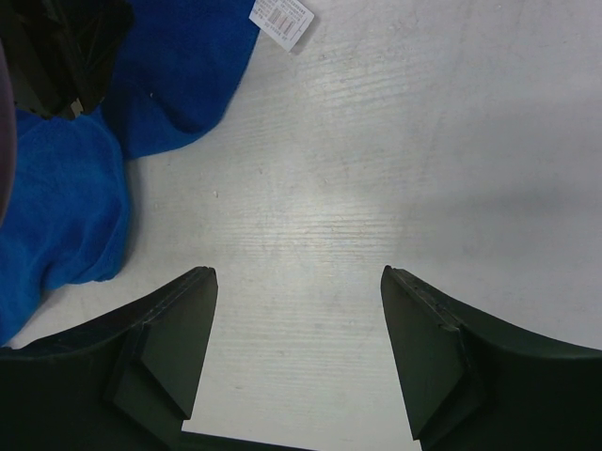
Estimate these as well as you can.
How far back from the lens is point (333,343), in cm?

27.3

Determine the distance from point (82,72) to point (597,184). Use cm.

27.7

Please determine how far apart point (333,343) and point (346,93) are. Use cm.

17.5

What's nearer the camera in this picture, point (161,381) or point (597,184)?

point (161,381)

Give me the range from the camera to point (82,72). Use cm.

18.5

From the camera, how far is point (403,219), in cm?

23.3

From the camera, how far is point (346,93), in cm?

22.2

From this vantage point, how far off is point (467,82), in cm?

20.2

